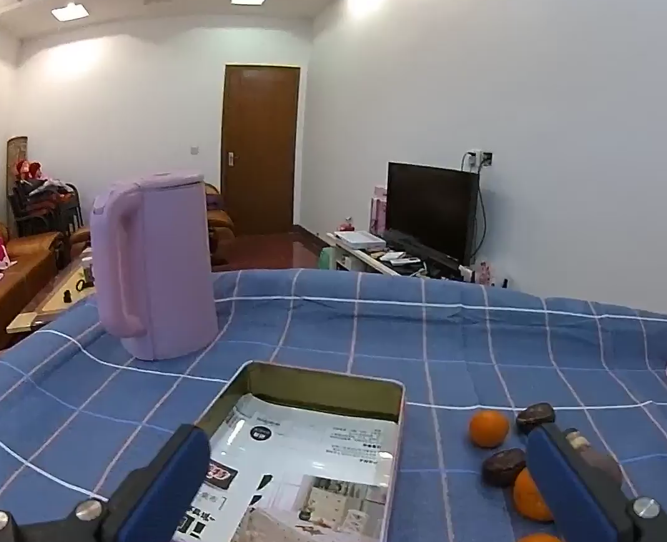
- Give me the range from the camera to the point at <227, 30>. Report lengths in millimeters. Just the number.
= 3667
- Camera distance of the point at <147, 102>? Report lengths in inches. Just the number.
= 140.2
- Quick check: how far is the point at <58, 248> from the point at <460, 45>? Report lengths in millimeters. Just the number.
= 3424
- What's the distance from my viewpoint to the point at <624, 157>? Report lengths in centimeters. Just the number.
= 100.2
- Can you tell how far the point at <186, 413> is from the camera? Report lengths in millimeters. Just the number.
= 325
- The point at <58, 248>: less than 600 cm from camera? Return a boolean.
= true
